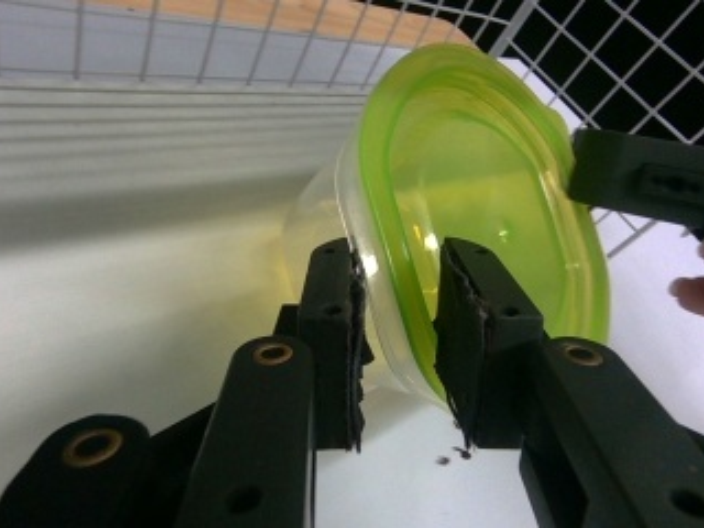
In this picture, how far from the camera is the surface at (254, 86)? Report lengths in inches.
9.2 inches

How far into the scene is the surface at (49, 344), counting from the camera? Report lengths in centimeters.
12.6 centimeters

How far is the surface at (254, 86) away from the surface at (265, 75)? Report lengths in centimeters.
1.7 centimeters

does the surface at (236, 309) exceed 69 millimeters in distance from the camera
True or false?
True

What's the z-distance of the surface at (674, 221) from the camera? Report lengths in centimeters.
14.4 centimeters

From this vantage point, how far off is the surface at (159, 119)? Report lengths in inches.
7.6 inches

